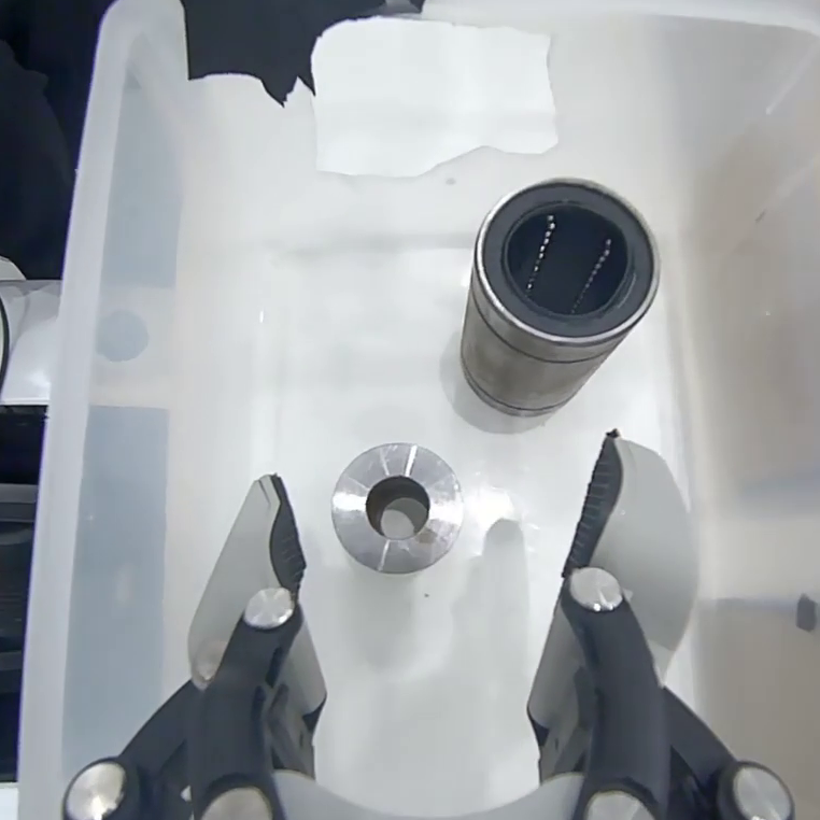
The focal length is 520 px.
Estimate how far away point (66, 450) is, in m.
0.102
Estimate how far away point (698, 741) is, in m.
0.074
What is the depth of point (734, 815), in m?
0.064
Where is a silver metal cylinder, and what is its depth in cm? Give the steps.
Position in the image: (567, 269)
Endpoints: (478, 234), (611, 351)
Span in pixels = √((611 − 478)² + (351 − 234)²) = 177 px
Real span ≈ 4.9 cm
Distance from the camera = focal length × real span ÷ span in pixels = 520 × 4.9 ÷ 177 = 14.4 cm
